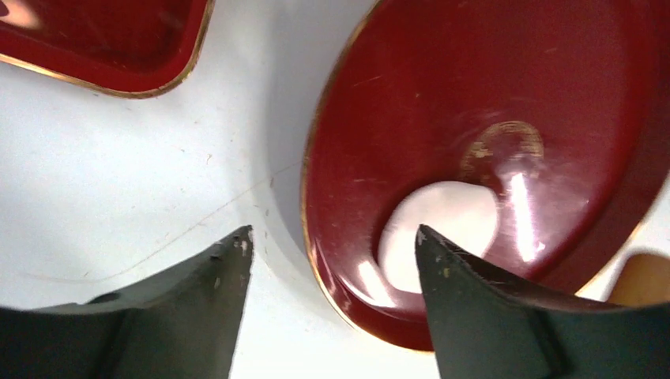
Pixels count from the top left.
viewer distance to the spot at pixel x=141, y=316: 66 millimetres.
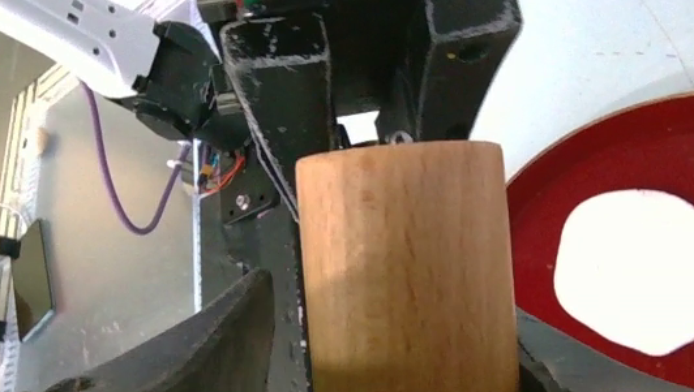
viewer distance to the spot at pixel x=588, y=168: 364 millimetres.
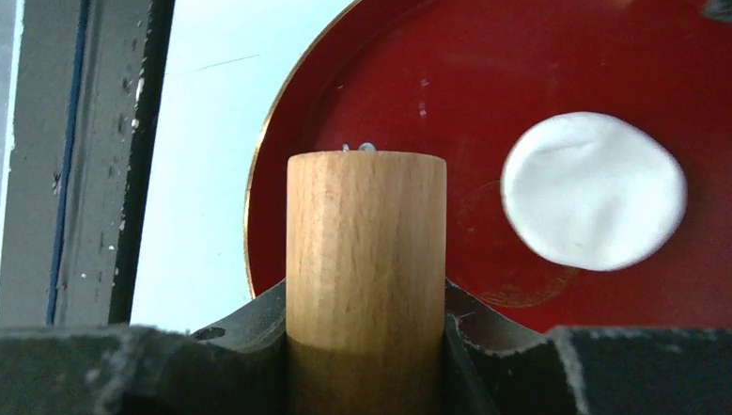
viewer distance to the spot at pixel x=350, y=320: 75 millimetres.
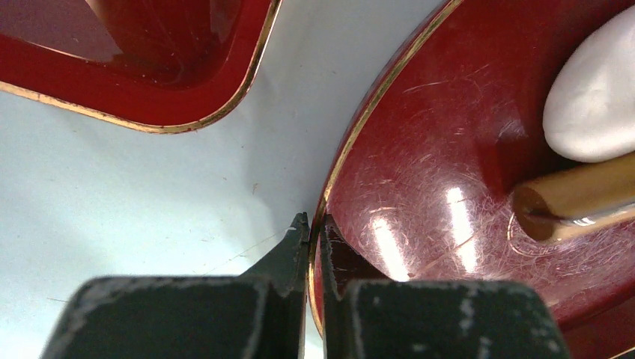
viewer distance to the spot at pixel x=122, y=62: 104 millimetres.
